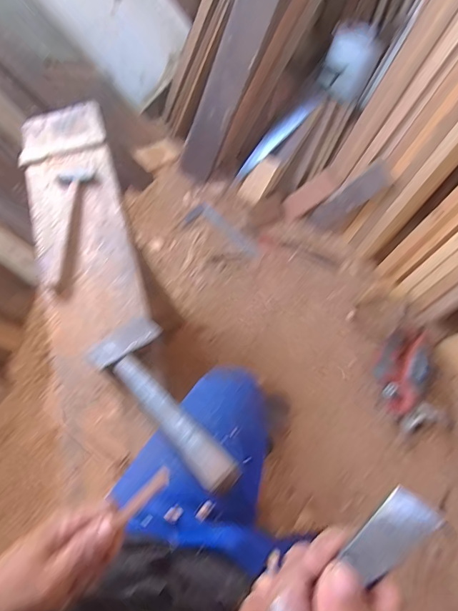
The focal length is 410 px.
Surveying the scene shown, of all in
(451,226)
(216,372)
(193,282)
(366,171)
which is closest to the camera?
(216,372)

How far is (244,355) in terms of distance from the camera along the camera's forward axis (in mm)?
1328

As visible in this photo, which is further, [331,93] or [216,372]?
[331,93]

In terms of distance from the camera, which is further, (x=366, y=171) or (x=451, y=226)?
(x=366, y=171)

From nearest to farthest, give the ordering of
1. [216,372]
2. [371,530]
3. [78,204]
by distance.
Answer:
[371,530] → [216,372] → [78,204]

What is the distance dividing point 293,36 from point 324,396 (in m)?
1.13

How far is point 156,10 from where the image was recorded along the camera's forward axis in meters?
1.43

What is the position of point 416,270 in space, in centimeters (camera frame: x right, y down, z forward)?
(58.2, -10.9, 126.8)

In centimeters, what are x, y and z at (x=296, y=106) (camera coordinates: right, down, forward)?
(23.4, -68.6, 139.4)

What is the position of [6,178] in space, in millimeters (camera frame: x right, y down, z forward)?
(-641, -366, 1153)

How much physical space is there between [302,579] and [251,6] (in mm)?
1359

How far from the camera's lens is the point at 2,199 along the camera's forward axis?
115.7cm

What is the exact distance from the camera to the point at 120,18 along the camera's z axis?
1410mm

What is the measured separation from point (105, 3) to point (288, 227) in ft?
3.25

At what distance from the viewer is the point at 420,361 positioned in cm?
114.2

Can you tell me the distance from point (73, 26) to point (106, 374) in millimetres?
1336

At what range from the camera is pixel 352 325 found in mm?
1348

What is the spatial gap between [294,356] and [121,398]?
752 mm

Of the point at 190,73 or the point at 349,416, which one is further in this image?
the point at 190,73

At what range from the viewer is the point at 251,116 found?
4.719ft

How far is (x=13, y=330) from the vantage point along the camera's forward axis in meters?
1.18

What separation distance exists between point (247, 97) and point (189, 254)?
567 millimetres

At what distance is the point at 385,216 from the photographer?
4.182 feet
